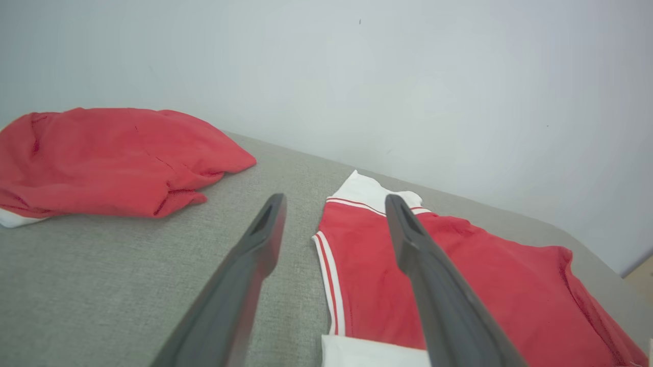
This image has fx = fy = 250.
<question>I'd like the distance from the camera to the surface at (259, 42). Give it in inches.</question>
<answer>Roughly 20.8 in from the viewpoint.</answer>
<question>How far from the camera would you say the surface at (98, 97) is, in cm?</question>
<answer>Maybe 56.3 cm.</answer>
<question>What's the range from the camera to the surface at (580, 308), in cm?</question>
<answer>31.0 cm, roughly.</answer>
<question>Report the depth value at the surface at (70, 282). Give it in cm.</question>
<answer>It's 16.5 cm away.</answer>
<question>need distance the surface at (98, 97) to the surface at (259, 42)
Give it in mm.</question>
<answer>Just about 406 mm.</answer>
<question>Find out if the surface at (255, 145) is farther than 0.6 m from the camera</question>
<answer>no</answer>
